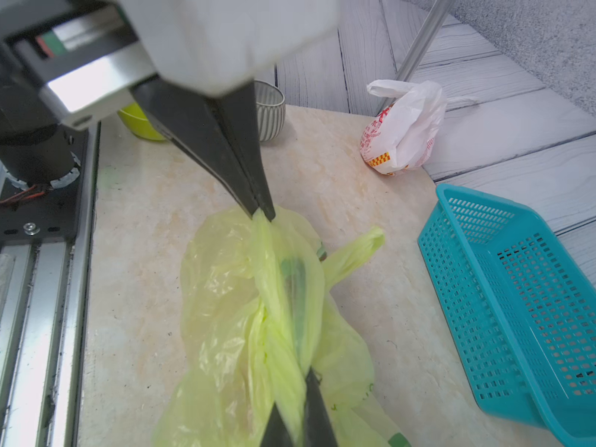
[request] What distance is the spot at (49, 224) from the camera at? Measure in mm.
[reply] approx. 284 millimeters
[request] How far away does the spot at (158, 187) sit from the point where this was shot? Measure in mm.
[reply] approx. 365 millimeters
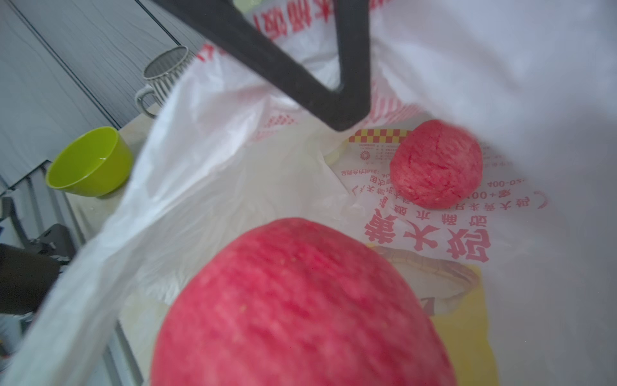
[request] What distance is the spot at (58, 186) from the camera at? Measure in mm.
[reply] approx. 306 millimeters
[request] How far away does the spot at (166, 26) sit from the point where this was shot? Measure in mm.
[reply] approx. 444 millimeters
